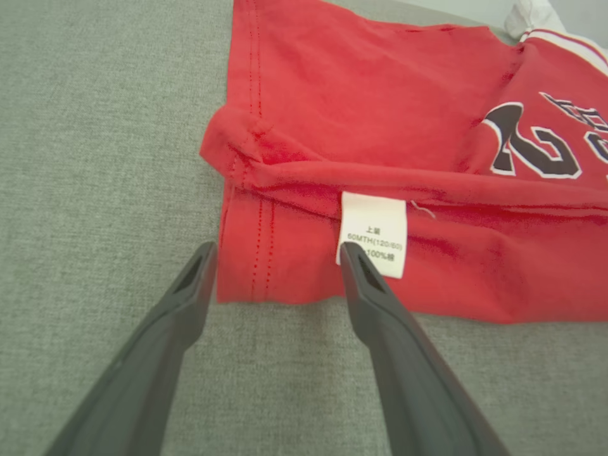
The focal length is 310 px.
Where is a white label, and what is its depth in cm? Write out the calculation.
Position in the image: (373, 219)
Edge pixels: (340, 231), (406, 239)
Size in pixels = √((406 − 340)² + (239 − 231)²) = 66 px
Physical size ≈ 2.5 cm
Depth = focal length × physical size ÷ size in pixels = 310 × 2.5 ÷ 66 = 11.7 cm
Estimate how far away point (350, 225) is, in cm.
11.4
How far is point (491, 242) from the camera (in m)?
0.12
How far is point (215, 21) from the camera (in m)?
0.20
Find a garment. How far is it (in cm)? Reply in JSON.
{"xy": [519, 135], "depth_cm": 17.2}
